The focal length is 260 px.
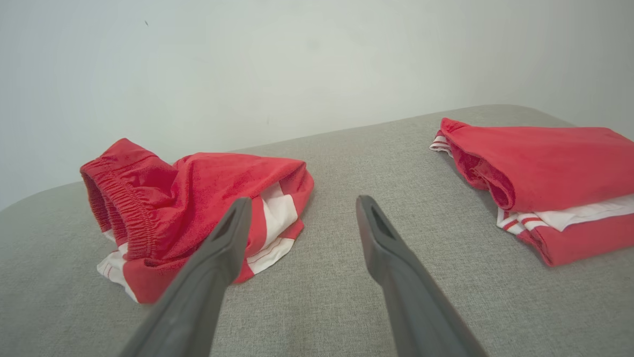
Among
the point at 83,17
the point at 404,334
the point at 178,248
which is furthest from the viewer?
the point at 83,17

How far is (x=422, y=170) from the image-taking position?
300 mm

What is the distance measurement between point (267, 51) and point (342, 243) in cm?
48.6

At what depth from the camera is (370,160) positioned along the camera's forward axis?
33.9 centimetres

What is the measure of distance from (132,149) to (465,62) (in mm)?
635

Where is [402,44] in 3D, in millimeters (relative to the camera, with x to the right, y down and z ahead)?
(177, -276, 564)

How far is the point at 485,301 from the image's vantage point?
0.17m

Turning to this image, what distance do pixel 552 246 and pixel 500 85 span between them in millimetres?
554

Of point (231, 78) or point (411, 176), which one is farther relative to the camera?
point (231, 78)

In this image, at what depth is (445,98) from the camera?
615mm

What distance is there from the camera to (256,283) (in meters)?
0.21

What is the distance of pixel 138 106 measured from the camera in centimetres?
61.7

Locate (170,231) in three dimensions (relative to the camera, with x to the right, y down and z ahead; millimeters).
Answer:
(-116, 42, 204)

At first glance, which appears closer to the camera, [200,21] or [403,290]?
[403,290]

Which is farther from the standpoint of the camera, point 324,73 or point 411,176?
point 324,73

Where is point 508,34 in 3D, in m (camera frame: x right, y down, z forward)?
(0.394, -0.298, 0.553)

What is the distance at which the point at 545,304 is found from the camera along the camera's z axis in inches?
6.29

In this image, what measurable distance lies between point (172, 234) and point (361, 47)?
1.715 ft

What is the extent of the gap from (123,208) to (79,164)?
2.262ft

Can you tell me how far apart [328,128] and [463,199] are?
43.8cm

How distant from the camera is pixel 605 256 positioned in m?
0.18

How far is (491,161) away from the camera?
225 mm

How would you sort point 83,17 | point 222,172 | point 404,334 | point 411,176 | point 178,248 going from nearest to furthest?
point 404,334
point 178,248
point 222,172
point 411,176
point 83,17
